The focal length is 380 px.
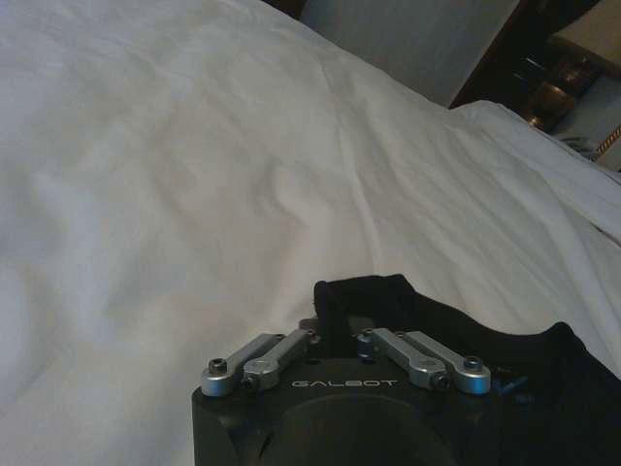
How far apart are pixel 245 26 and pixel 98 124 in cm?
57.2

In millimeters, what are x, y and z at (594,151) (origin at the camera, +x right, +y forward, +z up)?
(1486, 2004, 457)

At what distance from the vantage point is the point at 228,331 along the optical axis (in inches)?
7.54

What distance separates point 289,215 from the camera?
11.56 inches

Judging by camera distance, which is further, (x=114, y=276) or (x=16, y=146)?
(x=16, y=146)

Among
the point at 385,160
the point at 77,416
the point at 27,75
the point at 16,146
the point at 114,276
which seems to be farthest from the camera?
the point at 385,160

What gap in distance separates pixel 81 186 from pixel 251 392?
0.163 m

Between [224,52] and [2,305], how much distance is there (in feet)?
1.613

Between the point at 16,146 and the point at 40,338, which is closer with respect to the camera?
the point at 40,338

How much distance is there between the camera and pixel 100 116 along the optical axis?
27.6cm

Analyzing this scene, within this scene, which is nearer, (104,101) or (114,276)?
(114,276)

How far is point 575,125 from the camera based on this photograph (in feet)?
7.083

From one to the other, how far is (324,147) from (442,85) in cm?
322.0

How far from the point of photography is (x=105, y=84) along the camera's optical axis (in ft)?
1.045

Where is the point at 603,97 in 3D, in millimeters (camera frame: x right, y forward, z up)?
(1566, 2050, 760)

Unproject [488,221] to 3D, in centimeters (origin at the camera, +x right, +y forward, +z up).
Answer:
(22.9, 49.6, 2.2)

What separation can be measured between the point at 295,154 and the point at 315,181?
4.6 centimetres

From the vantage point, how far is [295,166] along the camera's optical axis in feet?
1.194

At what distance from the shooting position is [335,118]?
51.4cm

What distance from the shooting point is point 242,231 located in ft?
0.829

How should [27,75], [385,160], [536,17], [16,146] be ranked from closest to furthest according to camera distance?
[16,146]
[27,75]
[385,160]
[536,17]

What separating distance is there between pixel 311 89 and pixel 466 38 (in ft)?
9.966

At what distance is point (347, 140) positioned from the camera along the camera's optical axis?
1.547ft
